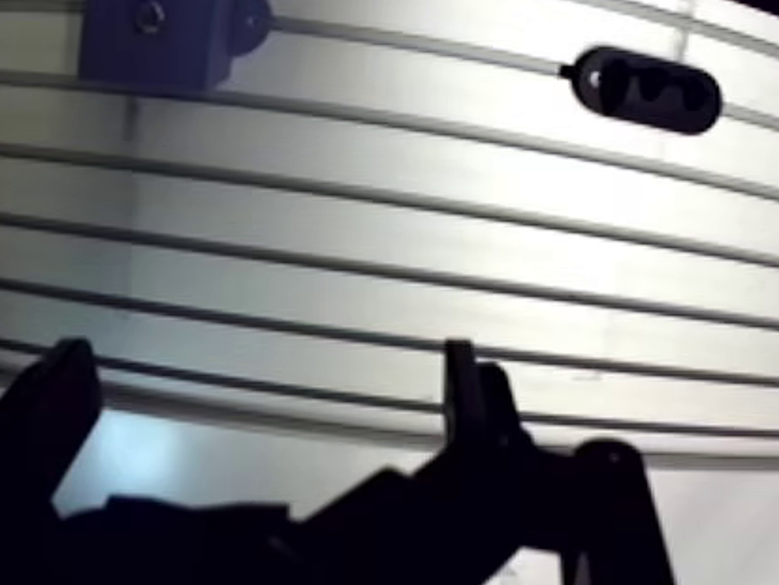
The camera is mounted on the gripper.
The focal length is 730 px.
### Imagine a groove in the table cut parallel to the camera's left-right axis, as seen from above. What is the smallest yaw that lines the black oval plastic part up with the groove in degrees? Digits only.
8

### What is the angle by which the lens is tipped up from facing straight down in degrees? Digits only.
23

